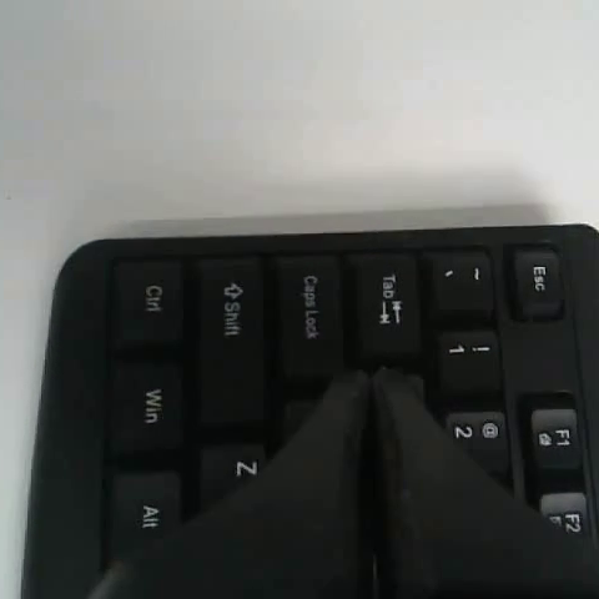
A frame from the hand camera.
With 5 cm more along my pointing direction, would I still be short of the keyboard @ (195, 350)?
No
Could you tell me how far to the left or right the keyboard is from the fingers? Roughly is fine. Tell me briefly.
Best guess: 4 cm to the left.
